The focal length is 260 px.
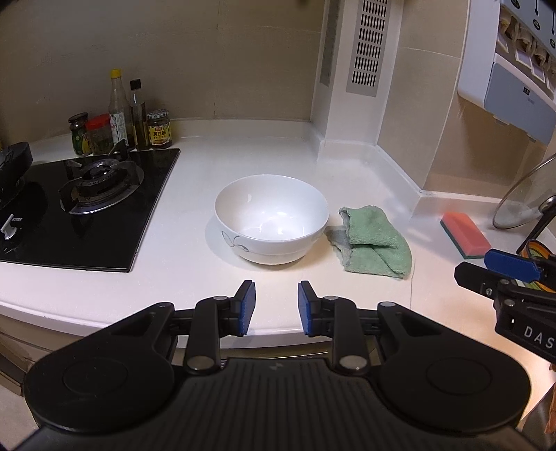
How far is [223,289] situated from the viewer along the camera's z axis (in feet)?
1.091

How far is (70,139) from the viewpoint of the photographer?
617mm

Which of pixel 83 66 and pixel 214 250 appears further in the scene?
pixel 83 66

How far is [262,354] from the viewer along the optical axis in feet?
0.978

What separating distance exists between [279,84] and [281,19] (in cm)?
19.7

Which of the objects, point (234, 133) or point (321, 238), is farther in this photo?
point (234, 133)

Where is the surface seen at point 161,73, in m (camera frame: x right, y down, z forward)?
(-0.324, -0.425, 0.575)

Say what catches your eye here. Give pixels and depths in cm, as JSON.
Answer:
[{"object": "white vented column", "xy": [351, 86], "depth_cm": 54.1}, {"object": "white bowl", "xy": [271, 219], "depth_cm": 43.1}, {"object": "black gas hob", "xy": [87, 201], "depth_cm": 41.5}, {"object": "folded green cloth", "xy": [373, 241], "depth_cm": 36.8}, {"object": "orange sponge", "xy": [466, 234], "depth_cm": 41.1}]

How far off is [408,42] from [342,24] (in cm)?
15.5

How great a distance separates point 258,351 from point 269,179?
0.261 m

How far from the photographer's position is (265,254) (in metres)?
0.325

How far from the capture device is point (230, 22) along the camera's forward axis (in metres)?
0.512

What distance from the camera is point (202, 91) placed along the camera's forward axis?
633 mm

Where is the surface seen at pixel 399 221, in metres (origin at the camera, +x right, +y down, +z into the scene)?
(0.243, -0.013, 0.488)

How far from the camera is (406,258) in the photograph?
35.5 centimetres

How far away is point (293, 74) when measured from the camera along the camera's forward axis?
0.635 meters

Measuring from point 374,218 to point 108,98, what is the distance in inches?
30.49

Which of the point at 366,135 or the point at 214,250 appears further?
the point at 366,135
